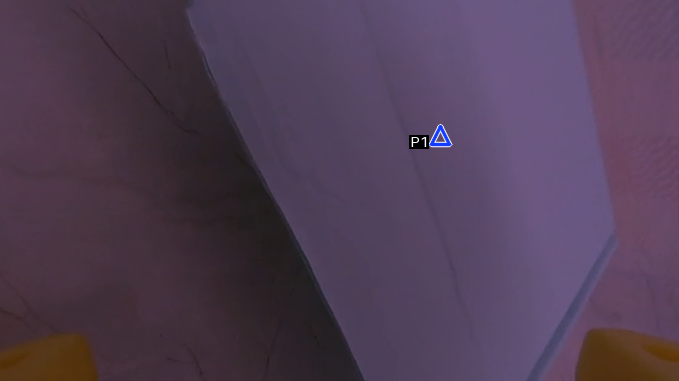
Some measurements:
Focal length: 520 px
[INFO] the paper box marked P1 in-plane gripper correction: right: 2.6 centimetres, up: 2.1 centimetres
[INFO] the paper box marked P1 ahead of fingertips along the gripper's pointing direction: 5.1 centimetres
